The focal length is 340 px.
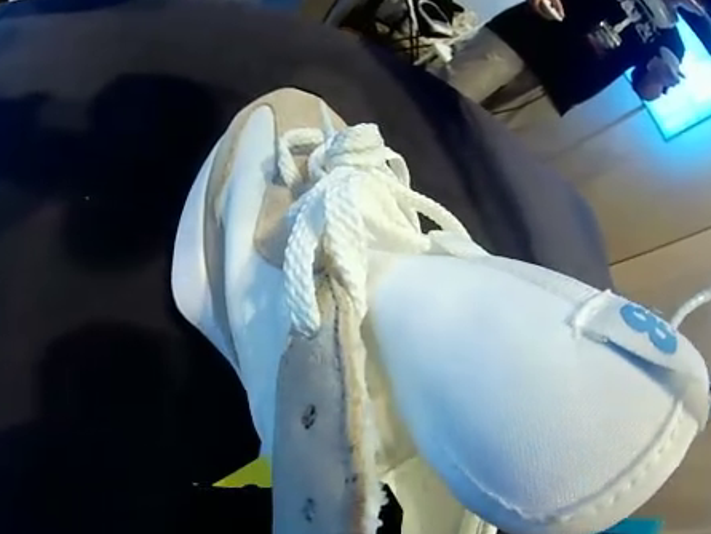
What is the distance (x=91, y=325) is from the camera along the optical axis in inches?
4.86

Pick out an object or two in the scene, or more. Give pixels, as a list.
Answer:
- padded white tongue [520, 394]
- white cotton laces [328, 226]

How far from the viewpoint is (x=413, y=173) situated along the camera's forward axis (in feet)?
0.948

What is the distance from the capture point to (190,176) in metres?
0.180

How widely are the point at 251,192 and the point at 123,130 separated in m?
0.140

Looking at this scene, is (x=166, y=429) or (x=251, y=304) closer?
(x=251, y=304)

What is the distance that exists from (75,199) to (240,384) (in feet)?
0.460

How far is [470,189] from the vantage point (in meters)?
0.337

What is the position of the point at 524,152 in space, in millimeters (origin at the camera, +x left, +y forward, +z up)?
(-290, 499, 199)

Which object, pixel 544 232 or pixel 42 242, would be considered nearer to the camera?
pixel 42 242

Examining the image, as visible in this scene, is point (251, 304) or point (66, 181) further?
point (66, 181)

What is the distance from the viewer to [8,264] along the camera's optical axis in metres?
0.105

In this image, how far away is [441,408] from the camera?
65mm

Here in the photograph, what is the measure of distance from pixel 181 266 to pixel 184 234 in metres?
0.013

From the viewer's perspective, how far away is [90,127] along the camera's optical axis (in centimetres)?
15.4

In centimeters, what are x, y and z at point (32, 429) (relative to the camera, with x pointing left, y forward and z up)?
(14.7, 8.8, -7.0)

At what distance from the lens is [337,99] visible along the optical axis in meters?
0.277

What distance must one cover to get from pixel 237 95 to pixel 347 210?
0.196m
